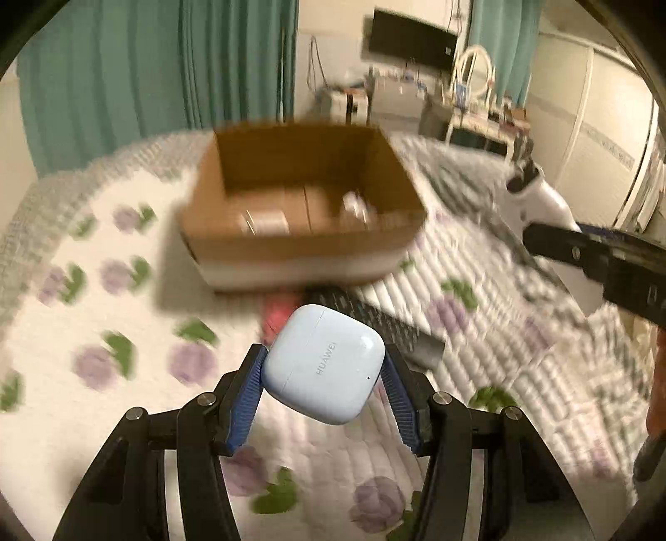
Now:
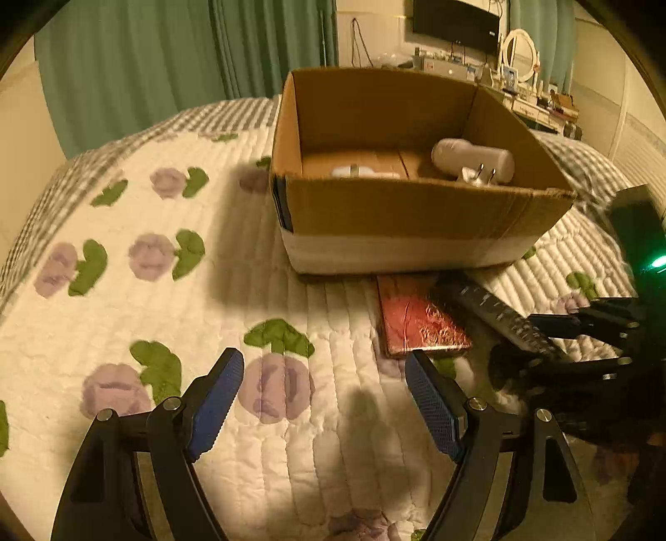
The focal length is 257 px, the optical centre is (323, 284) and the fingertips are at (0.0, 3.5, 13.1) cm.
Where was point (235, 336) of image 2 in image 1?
[169, 330]
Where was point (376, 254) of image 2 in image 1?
[267, 276]
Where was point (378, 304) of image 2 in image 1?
[264, 311]
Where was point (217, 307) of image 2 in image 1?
[158, 310]
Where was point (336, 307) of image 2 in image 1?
[236, 313]
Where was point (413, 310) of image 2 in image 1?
[286, 315]
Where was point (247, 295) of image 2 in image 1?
[178, 303]
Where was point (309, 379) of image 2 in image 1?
[213, 360]
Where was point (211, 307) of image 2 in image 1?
[154, 310]
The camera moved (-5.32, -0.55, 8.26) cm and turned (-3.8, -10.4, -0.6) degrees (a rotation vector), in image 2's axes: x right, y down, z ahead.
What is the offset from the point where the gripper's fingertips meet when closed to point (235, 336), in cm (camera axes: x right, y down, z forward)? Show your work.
In image 1: (169, 330)
Lens distortion: too large to triangulate
Depth ≈ 16.2 cm
Right of the camera ≈ -5.8 cm
Down from the camera ≈ 3.4 cm
Offset = (right, down, depth) - fingertips = (-5.8, 3.4, 16.2) - (0.0, 3.5, 13.1) = (-5.8, -0.1, 3.1) cm
Between the fingers? no
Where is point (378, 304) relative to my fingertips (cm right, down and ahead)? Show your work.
In image 1: (264, 311)
Lens distortion: small
Without the rotation = (264, 311) rotated by (3.8, 10.4, 0.6) degrees = (312, 293)
Parallax in x = 312 - 378 = -66 px
Pixels from centre = 312 - 323 = -11 px
Depth = (focal length · move right - pixels from centre · move ahead) / parallax = (257 · (-5.32) - (-11) · 8.26) / (-66) = (-1367.24 - (-90.86)) / (-66) = -1276.38 / (-66) = 19.3 cm
Right of the camera = (x - centre x) · depth / focal length = (378 - 323) · 19.3 / 257 = 4.1 cm
Down from the camera = (y - centre y) · depth / focal length = (304 - 284) · 19.3 / 257 = 1.5 cm
Offset = (right, down, depth) - fingertips = (4.1, 1.5, 19.3) - (0.0, 3.5, 13.1) = (4.1, -2.0, 6.2) cm
Between the fingers? no
